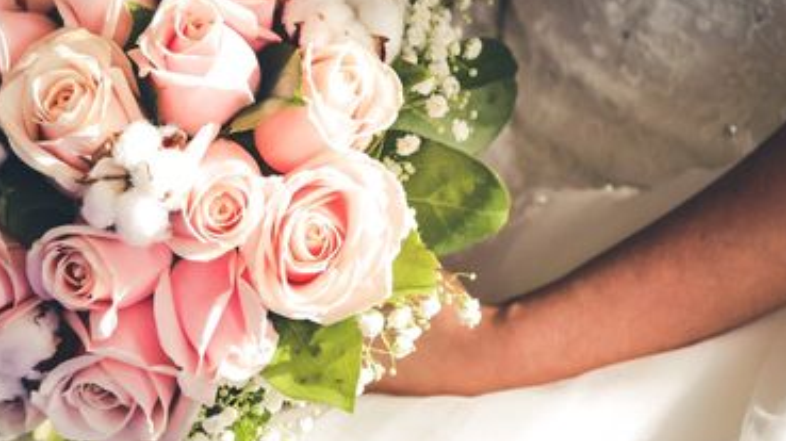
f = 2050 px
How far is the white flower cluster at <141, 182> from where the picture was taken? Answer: roughly 779 millimetres
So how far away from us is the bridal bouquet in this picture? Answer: roughly 779 millimetres
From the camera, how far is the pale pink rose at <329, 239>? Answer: roughly 789 millimetres
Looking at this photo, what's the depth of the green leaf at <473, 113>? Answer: roughly 909 millimetres
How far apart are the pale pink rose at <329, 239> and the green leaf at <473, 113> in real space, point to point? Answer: roughly 151 millimetres
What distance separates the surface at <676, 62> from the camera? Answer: roughly 1017 millimetres
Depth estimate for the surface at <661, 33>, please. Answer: roughly 1014 millimetres
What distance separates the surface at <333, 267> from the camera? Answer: roughly 789 millimetres
